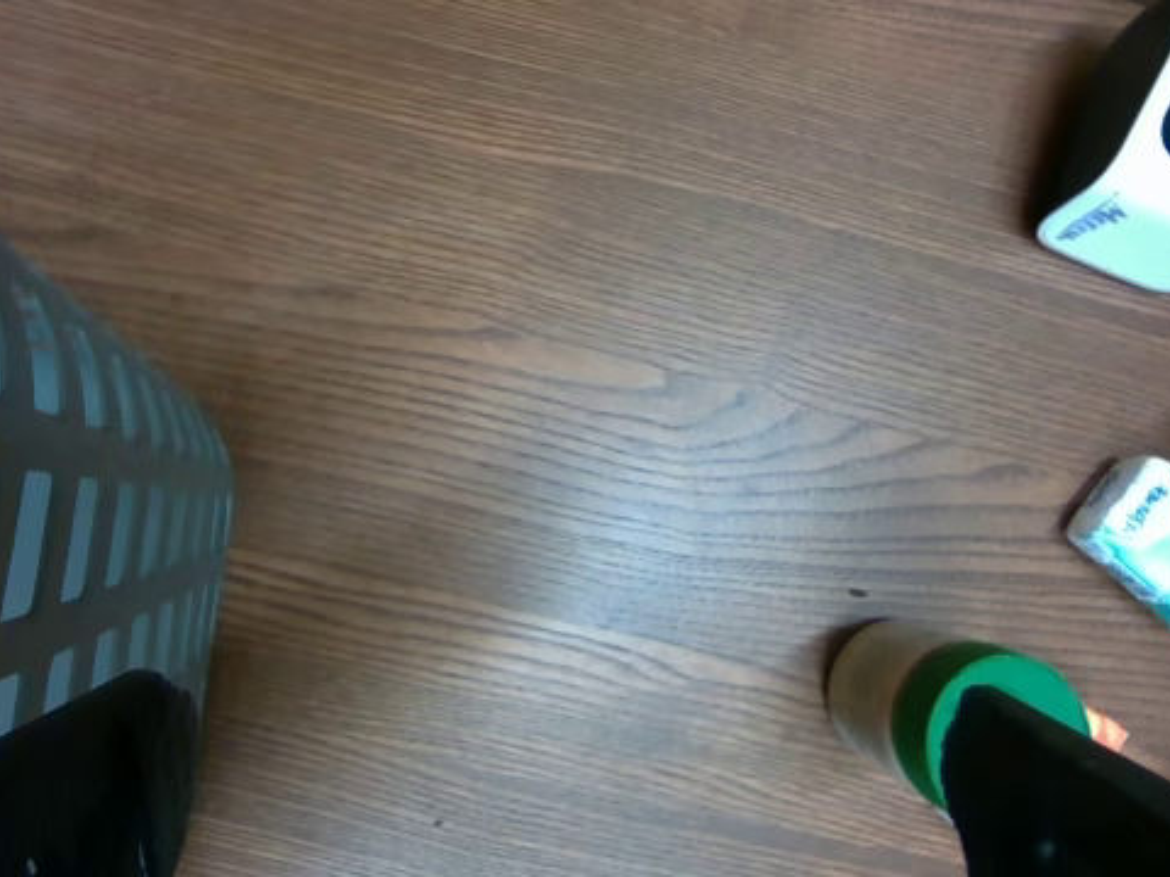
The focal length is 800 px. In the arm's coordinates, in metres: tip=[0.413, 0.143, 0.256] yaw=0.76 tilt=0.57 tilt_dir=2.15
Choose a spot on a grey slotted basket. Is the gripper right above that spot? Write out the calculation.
Grey slotted basket: at (91, 495)
Spot straight below the gripper: (492, 573)
Gap right in the image ≈ -0.096 m
Gap up in the image ≈ 0.028 m
Image right, in the arm's axes = (cos(yaw), sin(yaw)) = (cos(0.76), sin(0.76)) = (0.725, 0.689)
Image up, in the arm's axes = (-sin(yaw), cos(yaw)) = (-0.689, 0.725)
Move = gap right × image right + gap up × image up = -0.096 × (0.725, 0.689) + 0.028 × (-0.689, 0.725) = (-0.089, -0.046) m
Goal = tip + move = (0.413, 0.143) + (-0.089, -0.046) = (0.324, 0.097) m
Distance to move = √((-0.089)² + (-0.046)²) = 0.100 m
Lined up (within 0.02 m)? 0.100 ≥ 0.02, so no
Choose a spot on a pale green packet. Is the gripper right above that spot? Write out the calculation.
Pale green packet: at (1154, 527)
Spot straight below the gripper: (492, 573)
Gap right in the image ≈ 0.301 m
Gap up in the image ≈ 0.024 m
Image right, in the arm's axes = (cos(yaw), sin(yaw)) = (cos(0.76), sin(0.76)) = (0.725, 0.689)
Image up, in the arm's axes = (-sin(yaw), cos(yaw)) = (-0.689, 0.725)
Move = gap right × image right + gap up × image up = 0.301 × (0.725, 0.689) + 0.024 × (-0.689, 0.725) = (0.202, 0.225) m
Goal = tip + move = (0.413, 0.143) + (0.202, 0.225) = (0.615, 0.368) m
Distance to move = √(0.202² + 0.225²) = 0.302 m
Lined up (within 0.02 m)? 0.302 ≥ 0.02, so no
